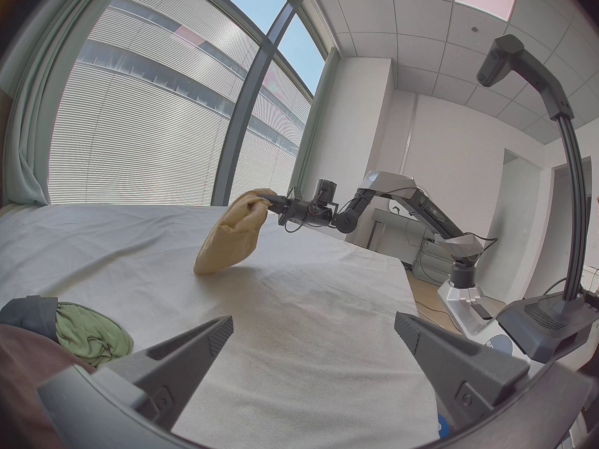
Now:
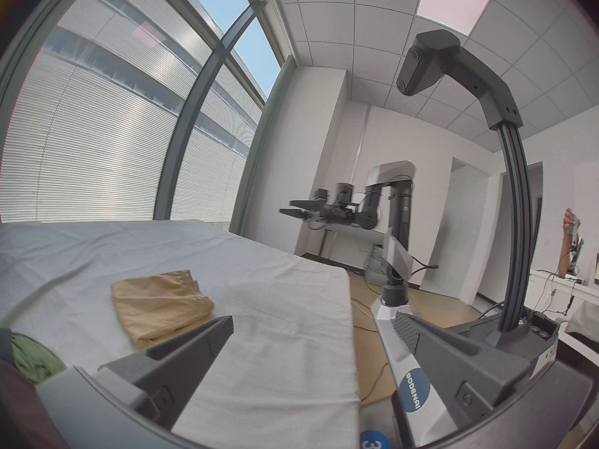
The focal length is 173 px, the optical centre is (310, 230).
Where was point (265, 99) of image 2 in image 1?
[313, 92]
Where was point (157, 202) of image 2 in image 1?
[214, 193]
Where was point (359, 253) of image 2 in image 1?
[408, 248]
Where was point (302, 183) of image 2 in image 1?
[353, 175]
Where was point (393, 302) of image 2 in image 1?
[461, 284]
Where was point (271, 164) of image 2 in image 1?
[322, 156]
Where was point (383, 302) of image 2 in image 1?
[453, 284]
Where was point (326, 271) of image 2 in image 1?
[383, 259]
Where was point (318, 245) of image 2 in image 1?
[366, 237]
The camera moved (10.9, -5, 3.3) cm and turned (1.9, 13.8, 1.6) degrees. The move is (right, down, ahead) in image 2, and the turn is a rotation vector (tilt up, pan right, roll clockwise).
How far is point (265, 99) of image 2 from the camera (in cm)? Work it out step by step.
Same point in image 1: (313, 92)
Lens distortion: too large to triangulate
Depth by eye ≈ 203.9 cm
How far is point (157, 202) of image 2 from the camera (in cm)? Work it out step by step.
Same point in image 1: (214, 193)
Lens distortion: too large to triangulate
Depth by eye ≈ 115.0 cm
